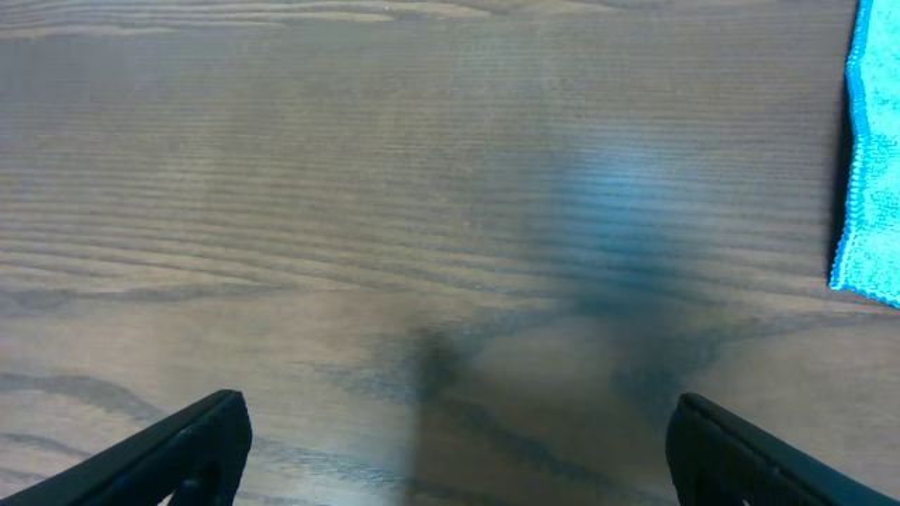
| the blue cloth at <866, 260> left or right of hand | right |
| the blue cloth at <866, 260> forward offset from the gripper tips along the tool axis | 89 mm |
